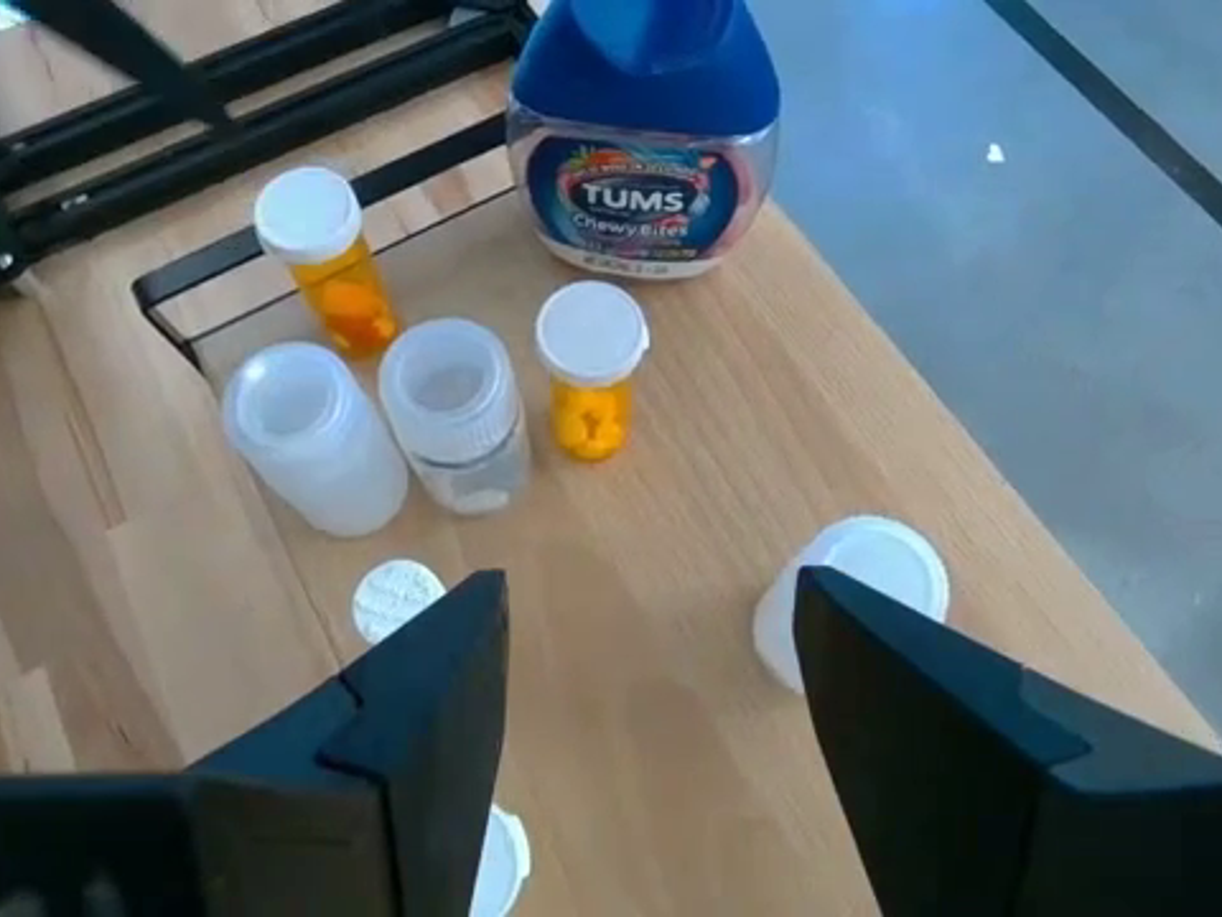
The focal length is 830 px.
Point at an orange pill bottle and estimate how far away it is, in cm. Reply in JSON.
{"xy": [589, 319], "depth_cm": 20.0}
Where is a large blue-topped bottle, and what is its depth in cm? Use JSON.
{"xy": [647, 85], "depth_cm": 20.0}
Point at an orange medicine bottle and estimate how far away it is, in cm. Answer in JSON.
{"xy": [306, 207], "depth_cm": 21.5}
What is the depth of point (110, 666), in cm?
37.6
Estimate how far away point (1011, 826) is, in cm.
6.2
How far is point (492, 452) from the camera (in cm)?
20.9
